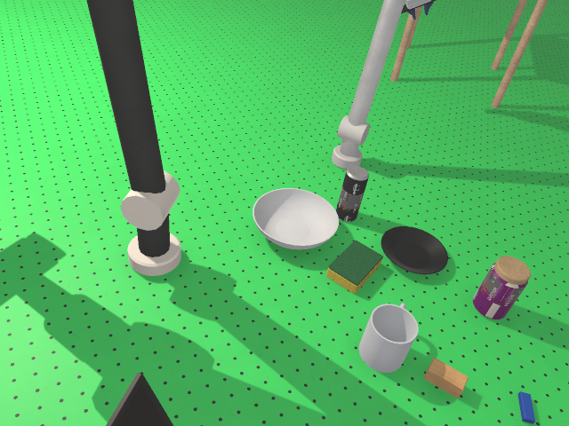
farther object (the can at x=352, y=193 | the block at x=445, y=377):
The can.
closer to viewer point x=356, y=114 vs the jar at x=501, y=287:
The jar at x=501, y=287.
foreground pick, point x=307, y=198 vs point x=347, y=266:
Point x=347, y=266.
